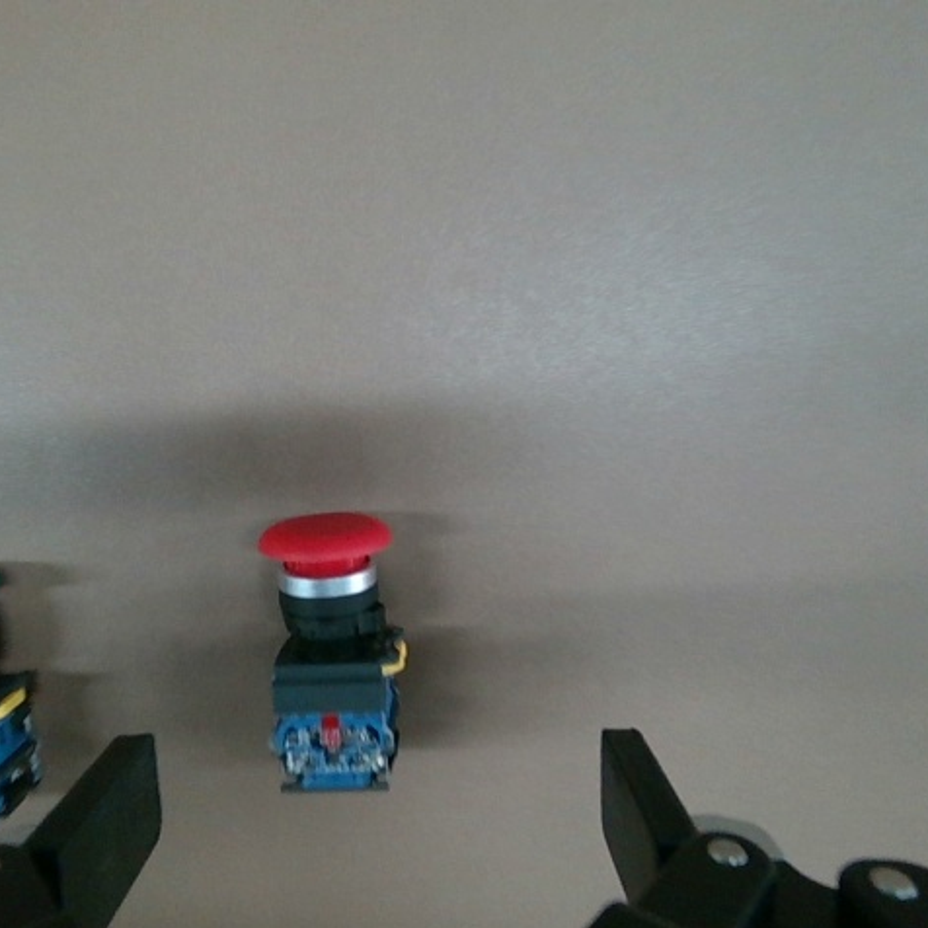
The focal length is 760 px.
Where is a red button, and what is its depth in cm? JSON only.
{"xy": [318, 544], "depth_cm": 21.6}
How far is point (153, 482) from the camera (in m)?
0.243
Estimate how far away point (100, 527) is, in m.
0.246
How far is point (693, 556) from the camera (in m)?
0.241
